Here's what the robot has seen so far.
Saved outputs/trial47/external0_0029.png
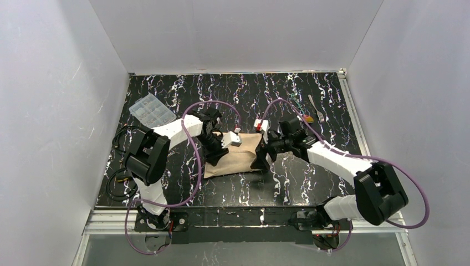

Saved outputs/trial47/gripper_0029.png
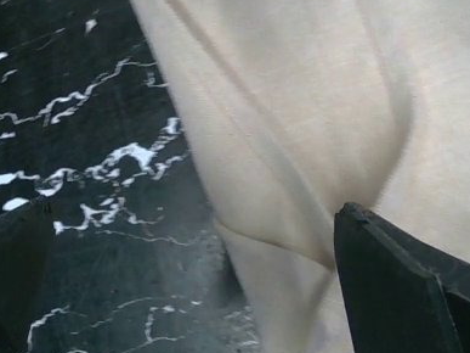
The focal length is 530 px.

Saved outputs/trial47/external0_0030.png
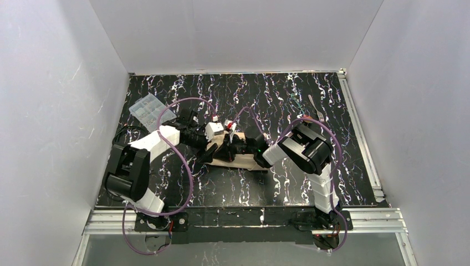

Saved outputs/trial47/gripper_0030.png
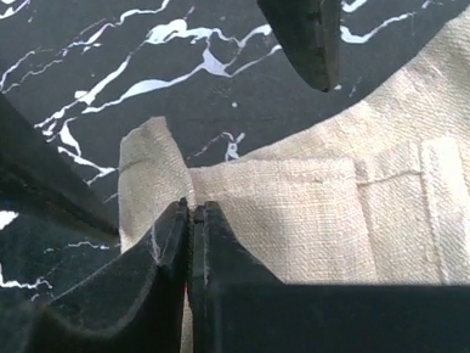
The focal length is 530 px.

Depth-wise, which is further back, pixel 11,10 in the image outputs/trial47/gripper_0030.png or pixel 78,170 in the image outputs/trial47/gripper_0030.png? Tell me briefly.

Pixel 11,10 in the image outputs/trial47/gripper_0030.png, it's more distant.

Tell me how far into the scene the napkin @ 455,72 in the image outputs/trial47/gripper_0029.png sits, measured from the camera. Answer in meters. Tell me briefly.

The depth is 0.212 metres.

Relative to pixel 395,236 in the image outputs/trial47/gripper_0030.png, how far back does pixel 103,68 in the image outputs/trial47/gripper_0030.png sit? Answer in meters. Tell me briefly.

By about 0.089 metres.

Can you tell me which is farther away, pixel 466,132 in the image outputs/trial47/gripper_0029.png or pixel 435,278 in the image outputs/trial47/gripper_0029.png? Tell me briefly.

Pixel 466,132 in the image outputs/trial47/gripper_0029.png.

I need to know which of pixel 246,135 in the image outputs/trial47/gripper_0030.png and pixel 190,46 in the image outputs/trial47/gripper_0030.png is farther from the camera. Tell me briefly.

Pixel 190,46 in the image outputs/trial47/gripper_0030.png is farther.

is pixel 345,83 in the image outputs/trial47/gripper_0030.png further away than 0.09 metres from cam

Yes

